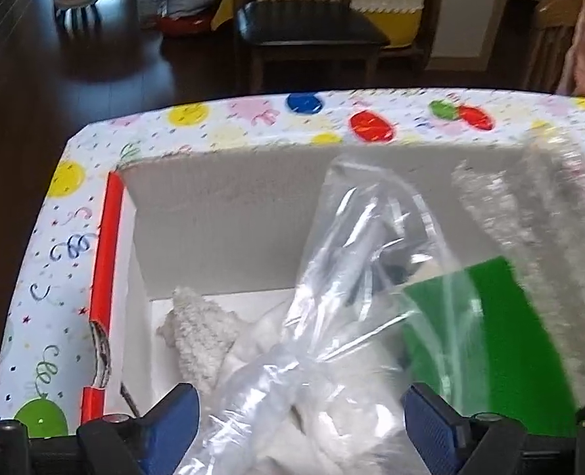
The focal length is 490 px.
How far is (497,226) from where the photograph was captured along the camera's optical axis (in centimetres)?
21.2

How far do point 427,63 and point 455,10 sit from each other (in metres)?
0.277

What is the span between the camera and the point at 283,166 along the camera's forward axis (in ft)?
0.827

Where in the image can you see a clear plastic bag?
[361,258]

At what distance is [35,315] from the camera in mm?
290

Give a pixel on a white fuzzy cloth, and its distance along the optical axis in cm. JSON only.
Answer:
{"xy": [202, 328], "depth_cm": 26.4}

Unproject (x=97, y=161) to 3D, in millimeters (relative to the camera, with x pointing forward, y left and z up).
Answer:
(403, 169, 68)

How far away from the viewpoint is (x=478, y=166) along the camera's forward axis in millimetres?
266

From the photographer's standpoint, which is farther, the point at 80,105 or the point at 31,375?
the point at 80,105

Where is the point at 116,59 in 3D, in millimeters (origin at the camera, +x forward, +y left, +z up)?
(2094, 816, 840)

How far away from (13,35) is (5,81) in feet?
2.112

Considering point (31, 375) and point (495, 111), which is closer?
point (31, 375)

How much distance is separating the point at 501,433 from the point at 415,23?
1981mm

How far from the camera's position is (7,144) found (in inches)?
63.98

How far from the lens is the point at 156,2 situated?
7.018 ft

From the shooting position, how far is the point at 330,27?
1.392 m

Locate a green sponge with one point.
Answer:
(497, 336)

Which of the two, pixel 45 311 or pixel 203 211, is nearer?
pixel 203 211

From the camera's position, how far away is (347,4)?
155.7 cm
